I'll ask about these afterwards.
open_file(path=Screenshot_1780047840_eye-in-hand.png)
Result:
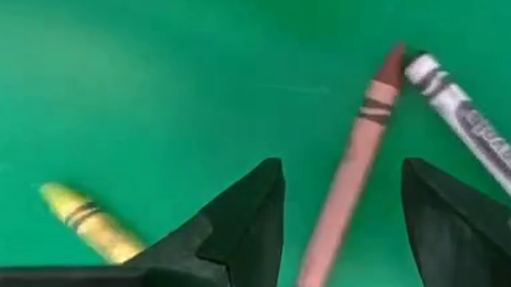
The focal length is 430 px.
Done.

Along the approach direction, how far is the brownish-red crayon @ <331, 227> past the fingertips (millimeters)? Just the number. 13
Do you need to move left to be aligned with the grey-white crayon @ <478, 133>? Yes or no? No
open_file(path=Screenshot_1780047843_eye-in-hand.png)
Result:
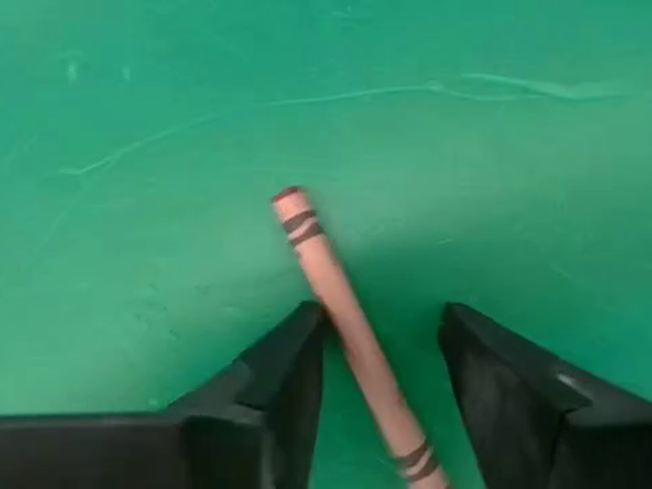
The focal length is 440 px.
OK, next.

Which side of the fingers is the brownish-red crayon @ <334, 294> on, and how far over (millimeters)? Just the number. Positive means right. -12
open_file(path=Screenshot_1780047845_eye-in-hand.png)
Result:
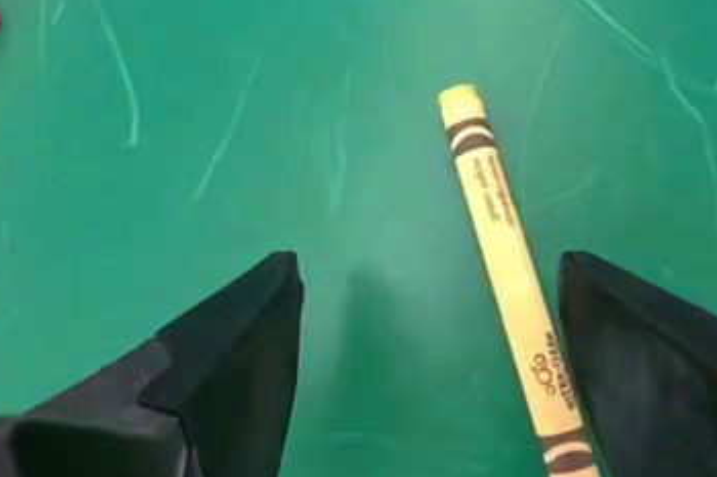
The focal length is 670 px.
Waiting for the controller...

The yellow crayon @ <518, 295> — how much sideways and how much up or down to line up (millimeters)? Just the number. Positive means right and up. (+18, -8)
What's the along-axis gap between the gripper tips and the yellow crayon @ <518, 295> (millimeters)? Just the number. 10
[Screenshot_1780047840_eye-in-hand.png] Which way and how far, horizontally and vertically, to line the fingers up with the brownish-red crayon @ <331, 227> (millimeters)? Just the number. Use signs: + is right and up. (-1, -24)
